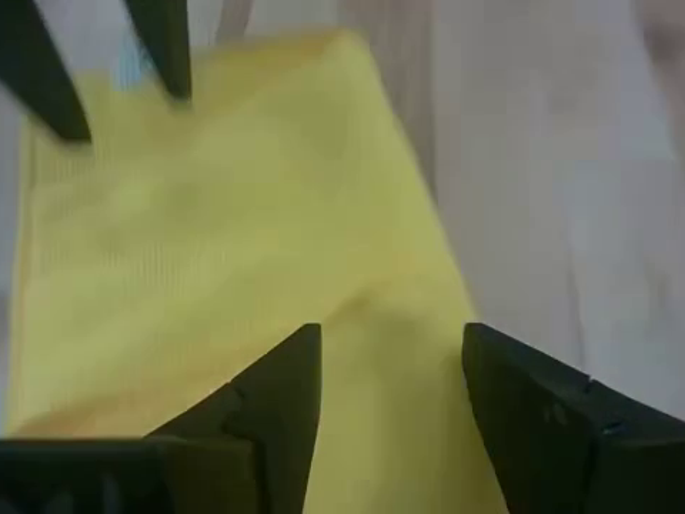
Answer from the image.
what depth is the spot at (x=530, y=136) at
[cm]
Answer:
17.8 cm.
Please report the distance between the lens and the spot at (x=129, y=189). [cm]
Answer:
18.1 cm.
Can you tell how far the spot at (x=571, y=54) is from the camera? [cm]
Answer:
19.5 cm.
